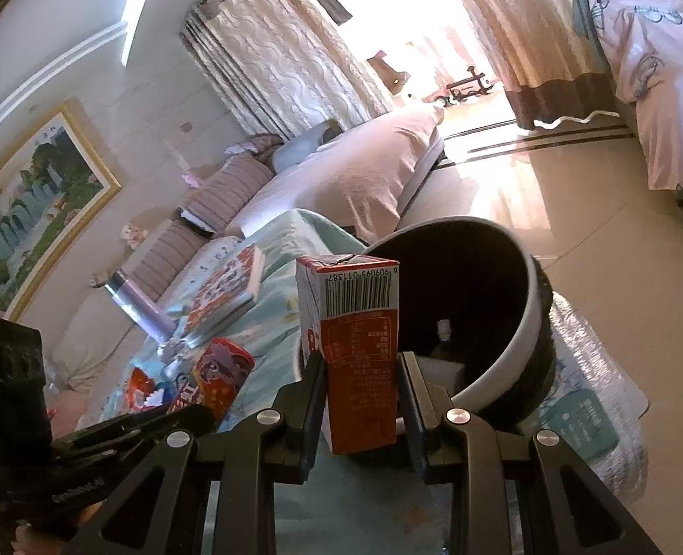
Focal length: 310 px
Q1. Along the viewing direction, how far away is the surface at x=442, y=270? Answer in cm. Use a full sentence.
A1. Seen from the camera, the surface at x=442, y=270 lies at a depth of 28.9 cm.

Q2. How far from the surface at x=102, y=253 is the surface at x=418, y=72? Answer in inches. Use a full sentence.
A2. The Euclidean distance from the surface at x=418, y=72 to the surface at x=102, y=253 measures 134.2 in.

